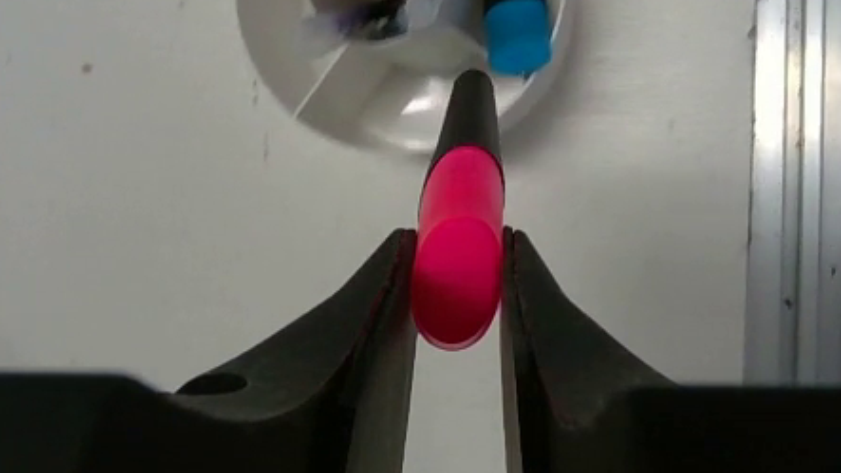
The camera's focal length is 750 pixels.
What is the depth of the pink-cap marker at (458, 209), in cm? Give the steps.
Actual size ~ 1.5 cm
Edges: (420, 207), (502, 212)
Size in pixels = sqrt((502 - 420)**2 + (212 - 207)**2) = 82 px
Distance from the camera = focal length * actual size / size in pixels = 750 * 1.5 / 82 = 13.7 cm
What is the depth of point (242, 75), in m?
0.433
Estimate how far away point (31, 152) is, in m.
0.459
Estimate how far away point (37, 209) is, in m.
0.459
